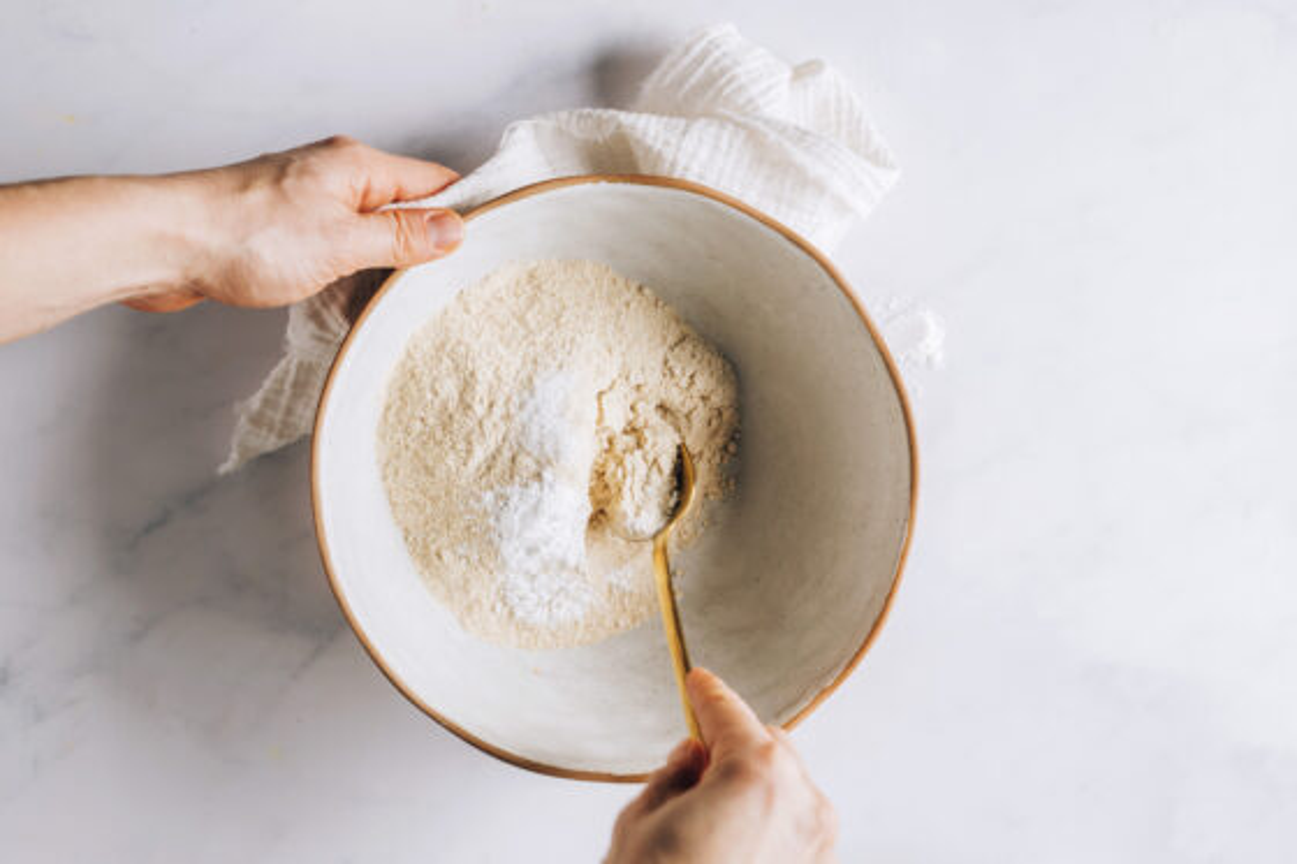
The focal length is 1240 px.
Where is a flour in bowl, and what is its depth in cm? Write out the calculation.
Pixel: (550, 448)
Edge pixels: (489, 638), (610, 272)
Apparent size = √((610 − 489)² + (638 − 272)²) = 385 px
True size ≈ 18.0 cm
Depth = focal length × true size / apparent size = 1240 × 18.0 / 385 = 58.0 cm
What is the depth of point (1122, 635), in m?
0.664
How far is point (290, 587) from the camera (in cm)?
62.0
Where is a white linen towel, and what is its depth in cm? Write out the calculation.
Pixel: (665, 137)
Edge pixels: (239, 406), (846, 86)
Apparent size = √((846 − 239)² + (406 − 86)²) = 686 px
True size ≈ 32.1 cm
Depth = focal length × true size / apparent size = 1240 × 32.1 / 686 = 58.0 cm
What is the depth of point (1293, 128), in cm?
65.9
